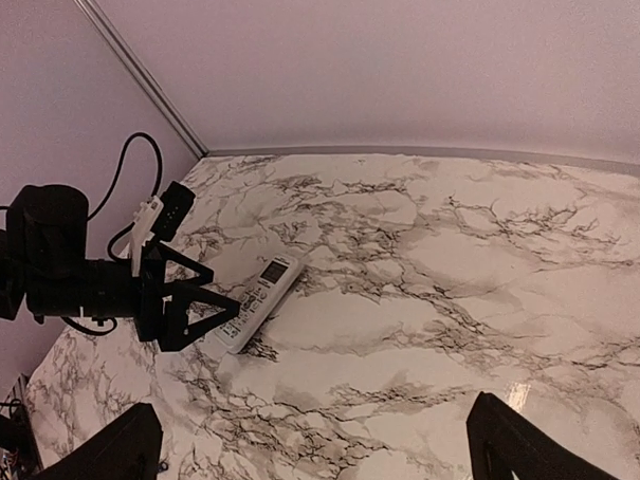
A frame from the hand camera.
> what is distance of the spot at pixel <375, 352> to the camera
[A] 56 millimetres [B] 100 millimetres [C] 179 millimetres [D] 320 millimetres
[D] 320 millimetres
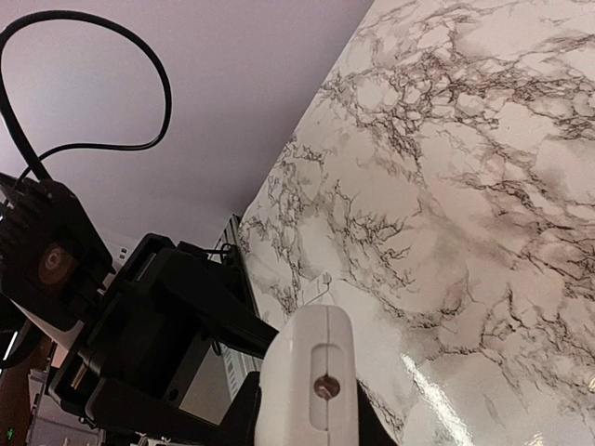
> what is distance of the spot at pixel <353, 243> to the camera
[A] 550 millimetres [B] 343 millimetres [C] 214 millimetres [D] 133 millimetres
[B] 343 millimetres
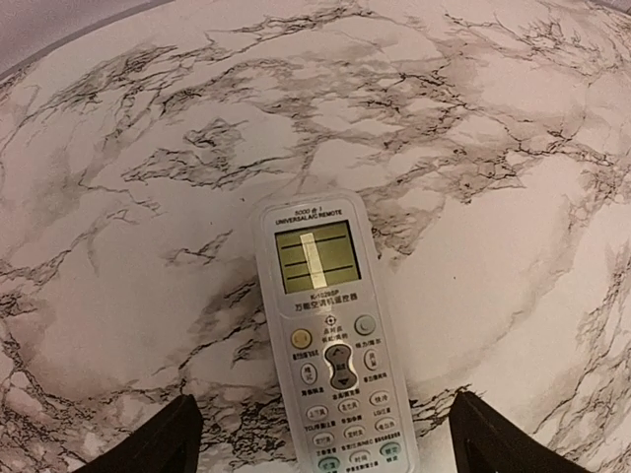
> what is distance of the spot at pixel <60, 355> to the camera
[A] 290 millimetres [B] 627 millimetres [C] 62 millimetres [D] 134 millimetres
[D] 134 millimetres
